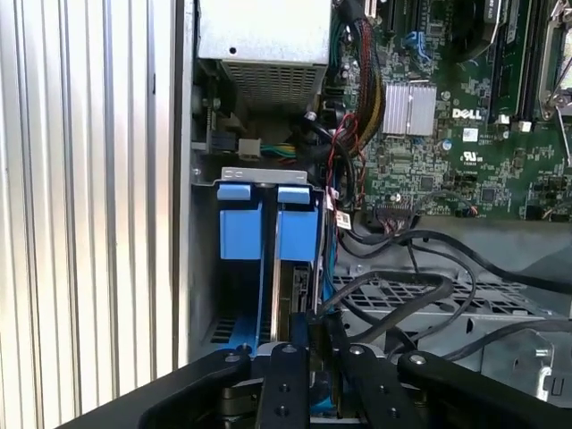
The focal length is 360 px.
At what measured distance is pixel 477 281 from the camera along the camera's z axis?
0.338 m

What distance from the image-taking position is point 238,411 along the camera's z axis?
10.0cm

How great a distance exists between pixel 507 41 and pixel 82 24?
1.226 feet

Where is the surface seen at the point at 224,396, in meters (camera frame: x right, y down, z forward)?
(-0.017, 0.050, 0.099)

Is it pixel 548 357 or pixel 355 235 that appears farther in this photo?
pixel 355 235

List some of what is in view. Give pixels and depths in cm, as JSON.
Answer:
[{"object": "disk", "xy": [299, 236], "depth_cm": 18.8}]

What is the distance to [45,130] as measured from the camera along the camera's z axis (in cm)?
32.2

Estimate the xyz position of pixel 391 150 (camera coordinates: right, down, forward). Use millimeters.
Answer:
(97, -62, 322)

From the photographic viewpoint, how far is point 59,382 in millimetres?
340

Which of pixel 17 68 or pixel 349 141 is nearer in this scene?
pixel 349 141

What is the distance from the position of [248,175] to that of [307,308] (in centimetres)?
8.1

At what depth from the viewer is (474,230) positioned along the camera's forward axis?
1.140ft

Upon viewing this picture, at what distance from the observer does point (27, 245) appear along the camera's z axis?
1.087ft

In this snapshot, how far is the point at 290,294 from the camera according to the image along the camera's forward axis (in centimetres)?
19.6

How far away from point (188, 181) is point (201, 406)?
0.106m

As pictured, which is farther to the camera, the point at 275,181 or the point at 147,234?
the point at 147,234

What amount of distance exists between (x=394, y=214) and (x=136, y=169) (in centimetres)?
24.3

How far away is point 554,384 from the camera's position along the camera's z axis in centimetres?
26.2
